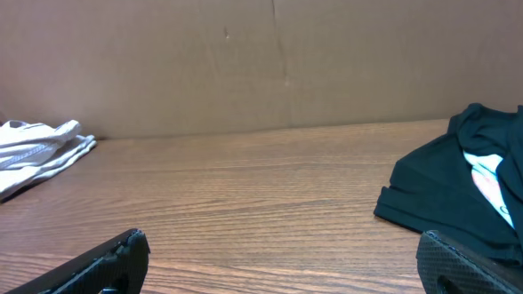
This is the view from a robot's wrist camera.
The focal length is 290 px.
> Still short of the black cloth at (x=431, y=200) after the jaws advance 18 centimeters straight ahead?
yes
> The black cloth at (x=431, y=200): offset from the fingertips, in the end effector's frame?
You'd move 7.3 inches to the right, 5.8 inches down and 8.9 inches forward.
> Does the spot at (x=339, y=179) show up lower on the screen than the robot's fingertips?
No.
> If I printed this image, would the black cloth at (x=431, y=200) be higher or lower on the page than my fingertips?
The black cloth at (x=431, y=200) is higher in the image.
